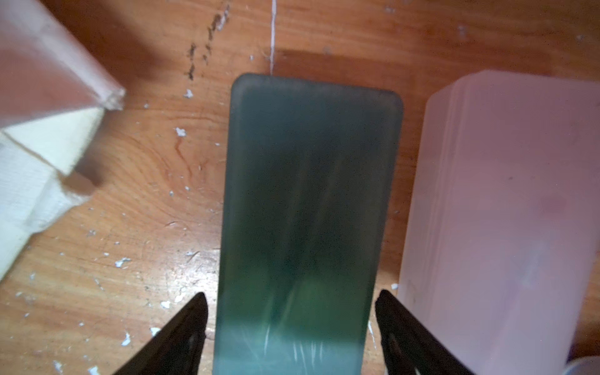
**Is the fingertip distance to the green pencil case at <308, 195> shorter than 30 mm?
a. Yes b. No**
b

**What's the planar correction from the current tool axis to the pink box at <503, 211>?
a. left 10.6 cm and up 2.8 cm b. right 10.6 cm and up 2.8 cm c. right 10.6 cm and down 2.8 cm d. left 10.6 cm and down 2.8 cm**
b

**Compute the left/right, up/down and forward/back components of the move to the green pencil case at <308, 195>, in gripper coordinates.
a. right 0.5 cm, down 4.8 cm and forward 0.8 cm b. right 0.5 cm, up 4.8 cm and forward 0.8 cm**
b

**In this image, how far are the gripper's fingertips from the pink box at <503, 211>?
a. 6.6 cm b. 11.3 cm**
b

